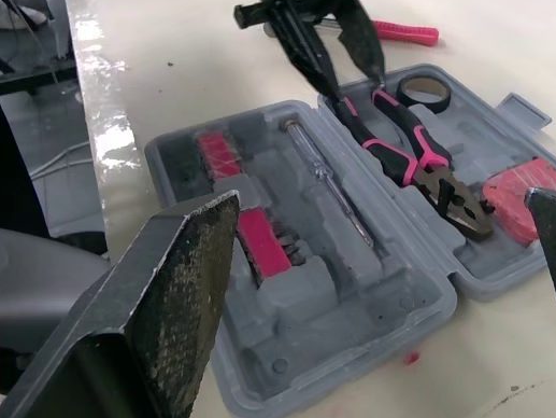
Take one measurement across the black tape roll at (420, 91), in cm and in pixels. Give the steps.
True size ≈ 4.3 cm
Opposite edges: (398, 86), (450, 98)
Apparent size = √((450 - 398)² + (98 - 86)²) = 53 px
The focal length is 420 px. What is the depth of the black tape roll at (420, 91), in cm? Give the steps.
Distance = focal length · true size / apparent size = 420 · 4.3 / 53 = 34.1 cm
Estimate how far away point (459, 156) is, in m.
0.294
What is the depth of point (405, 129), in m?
0.306
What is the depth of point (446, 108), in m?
0.342
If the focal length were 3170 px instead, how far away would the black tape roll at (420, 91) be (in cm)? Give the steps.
Distance = focal length · true size / apparent size = 3170 · 4.3 / 53 = 257.2 cm
